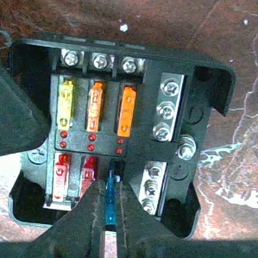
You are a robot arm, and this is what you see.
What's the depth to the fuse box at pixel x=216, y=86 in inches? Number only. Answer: 5.5
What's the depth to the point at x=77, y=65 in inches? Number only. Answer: 5.4
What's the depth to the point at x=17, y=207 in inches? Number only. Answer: 6.3
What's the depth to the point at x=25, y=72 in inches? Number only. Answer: 5.6
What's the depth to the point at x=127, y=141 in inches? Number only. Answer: 5.7
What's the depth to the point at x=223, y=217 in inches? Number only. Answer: 7.7
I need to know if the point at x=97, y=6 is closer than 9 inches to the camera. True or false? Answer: True.
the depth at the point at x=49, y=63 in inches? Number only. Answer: 5.6
